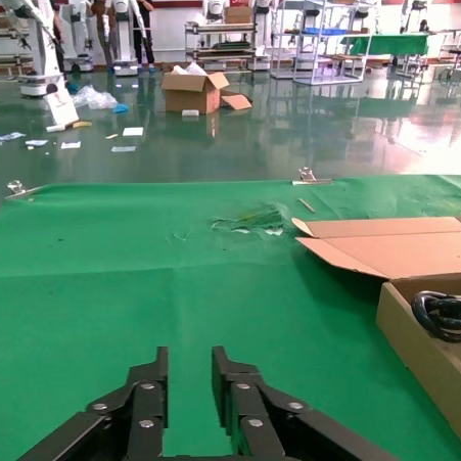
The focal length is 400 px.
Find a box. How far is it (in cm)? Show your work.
Location: (237, 15)
Endpoints: (226, 15), (251, 15)
Size in the image = 251 - 226 = 25 px
Physical size ~ 31.5 cm
Distance from the camera = focal length * physical size / size in the image = 400 * 31.5 / 25 = 504.0 cm
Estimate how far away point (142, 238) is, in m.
0.605
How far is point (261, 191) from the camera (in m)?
0.762
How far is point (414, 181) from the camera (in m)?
0.813
